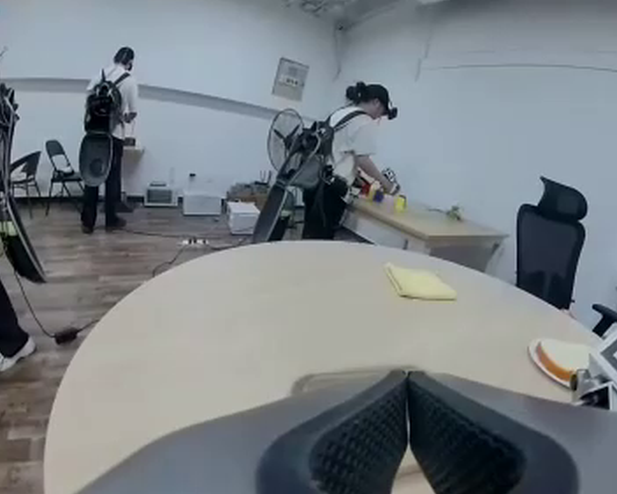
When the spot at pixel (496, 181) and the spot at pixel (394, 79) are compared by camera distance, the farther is the spot at pixel (394, 79).
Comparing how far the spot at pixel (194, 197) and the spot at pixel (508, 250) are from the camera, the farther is the spot at pixel (194, 197).
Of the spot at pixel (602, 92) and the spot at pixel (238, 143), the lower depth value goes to the spot at pixel (602, 92).
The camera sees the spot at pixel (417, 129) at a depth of 2.35 m.
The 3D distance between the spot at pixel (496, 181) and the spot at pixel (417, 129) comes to 1.05 m.
